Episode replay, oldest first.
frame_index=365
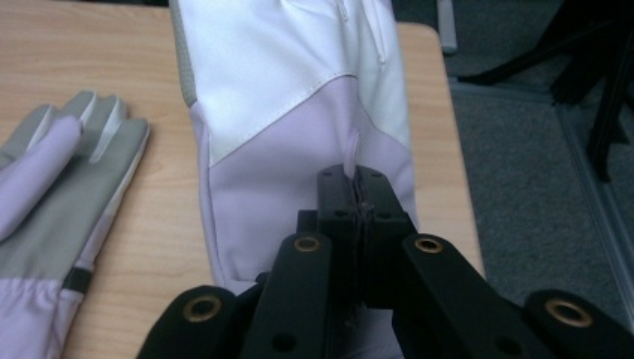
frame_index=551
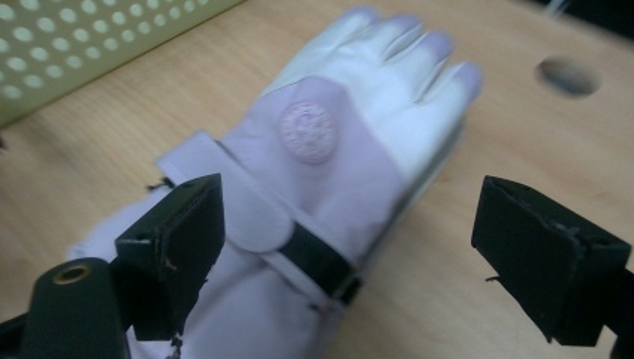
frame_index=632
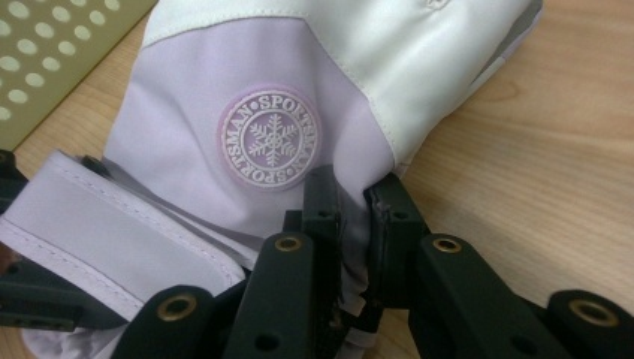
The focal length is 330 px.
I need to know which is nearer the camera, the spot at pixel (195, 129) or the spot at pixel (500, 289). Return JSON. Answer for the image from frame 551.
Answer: {"result": "spot at pixel (500, 289)"}
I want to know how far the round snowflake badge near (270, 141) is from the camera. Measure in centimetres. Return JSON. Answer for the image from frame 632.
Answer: {"result_cm": 9.3}
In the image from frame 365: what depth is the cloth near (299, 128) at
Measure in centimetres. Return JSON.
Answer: {"result_cm": 11.8}
